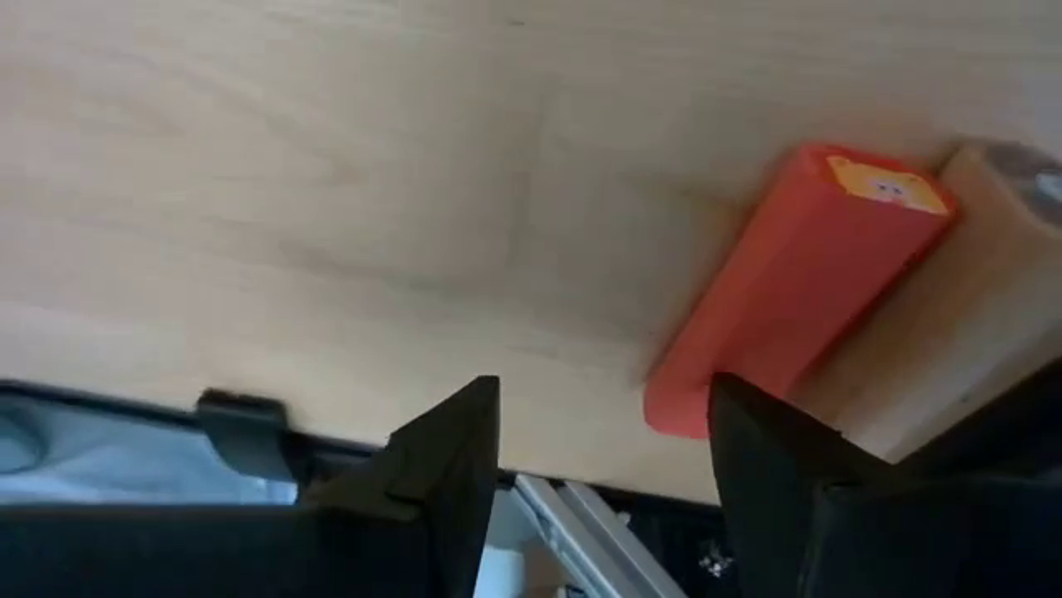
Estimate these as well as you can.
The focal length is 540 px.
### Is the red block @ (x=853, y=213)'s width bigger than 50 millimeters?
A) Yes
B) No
B

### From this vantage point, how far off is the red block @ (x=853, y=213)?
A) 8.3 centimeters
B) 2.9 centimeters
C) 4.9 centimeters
A

